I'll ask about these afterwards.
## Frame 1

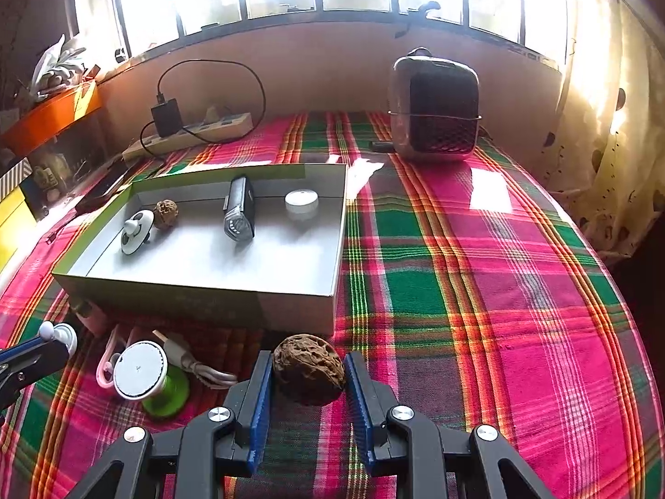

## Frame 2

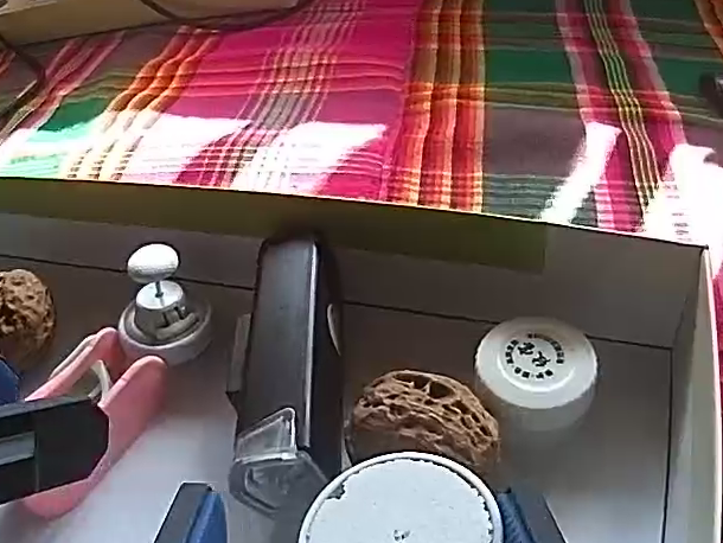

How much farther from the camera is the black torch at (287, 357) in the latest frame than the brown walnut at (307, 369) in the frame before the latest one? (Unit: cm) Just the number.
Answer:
5.0
